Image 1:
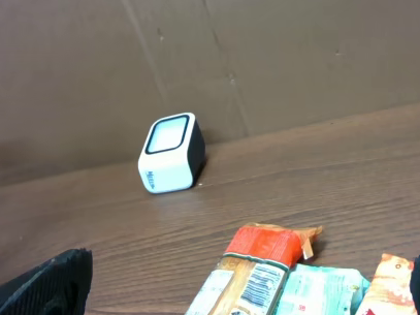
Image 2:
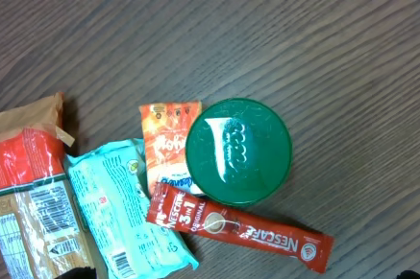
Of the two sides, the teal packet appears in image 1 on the right.
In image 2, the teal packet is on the left.
